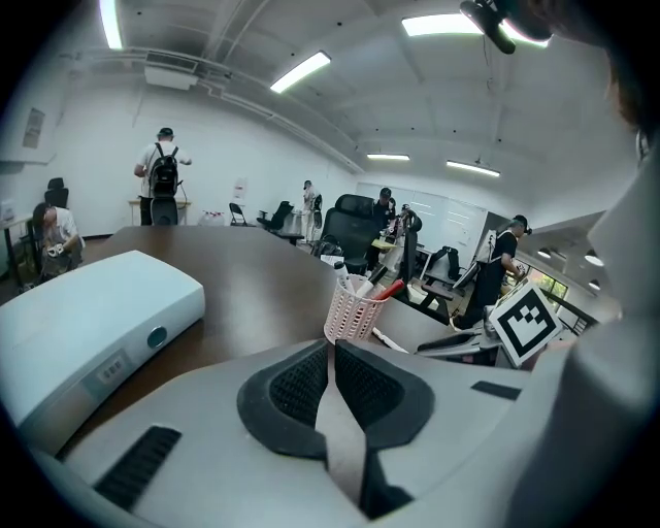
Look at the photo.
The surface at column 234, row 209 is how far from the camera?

97.6 in.

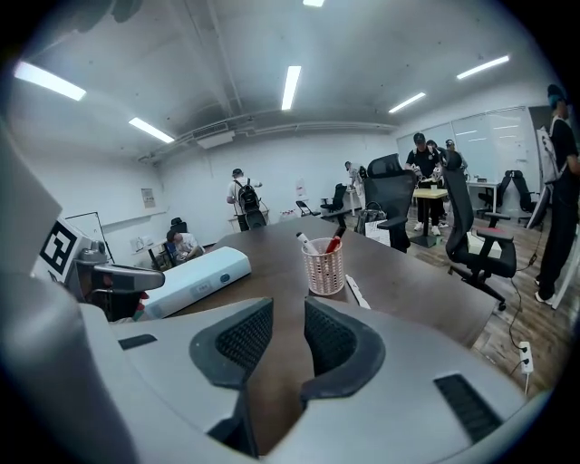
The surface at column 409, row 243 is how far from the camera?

33.1 in.

